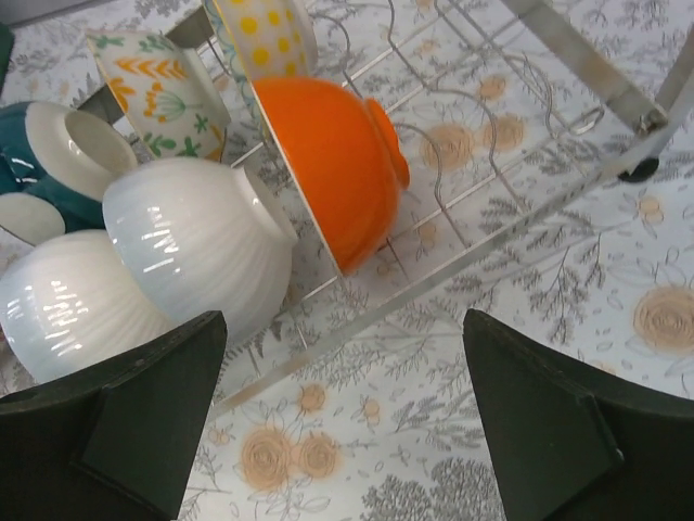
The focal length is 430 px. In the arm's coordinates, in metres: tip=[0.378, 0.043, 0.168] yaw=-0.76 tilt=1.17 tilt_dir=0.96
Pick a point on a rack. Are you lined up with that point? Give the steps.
Rack: pixel (500, 140)
Going straight down, the gripper lands at: (421, 351)
Error right in the picture ≈ 0.065 m
Error up in the picture ≈ 0.147 m
Picture right, in the arm's axes = (cos(yaw), sin(yaw)) = (cos(-0.76), sin(-0.76)) = (0.725, -0.689)
Picture up, in the arm's axes = (-sin(yaw), cos(yaw)) = (0.689, 0.725)
Move = error right * picture right + error up * picture up = 0.065 * (0.725, -0.689) + 0.147 * (0.689, 0.725) = (0.148, 0.062) m
Goal = tip + move = (0.378, 0.043) + (0.148, 0.062) = (0.526, 0.105) m
Length of the move = sqrt(0.148^2 + 0.062^2) = 0.160 m
Lined up (within 0.02 m)? 0.160 >= 0.02, so no
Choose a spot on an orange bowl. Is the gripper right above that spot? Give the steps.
Orange bowl: pixel (336, 138)
Going straight down, the gripper lands at: (421, 351)
Error right in the picture ≈ -0.012 m
Error up in the picture ≈ 0.088 m
Picture right, in the arm's axes = (cos(yaw), sin(yaw)) = (cos(-0.76), sin(-0.76)) = (0.725, -0.689)
Picture up, in the arm's axes = (-sin(yaw), cos(yaw)) = (0.689, 0.725)
Move = error right * picture right + error up * picture up = -0.012 * (0.725, -0.689) + 0.088 * (0.689, 0.725) = (0.052, 0.072) m
Goal = tip + move = (0.378, 0.043) + (0.052, 0.072) = (0.430, 0.115) m
Length of the move = sqrt(0.052^2 + 0.072^2) = 0.089 m
Lined up (within 0.02 m)? 0.089 >= 0.02, so no
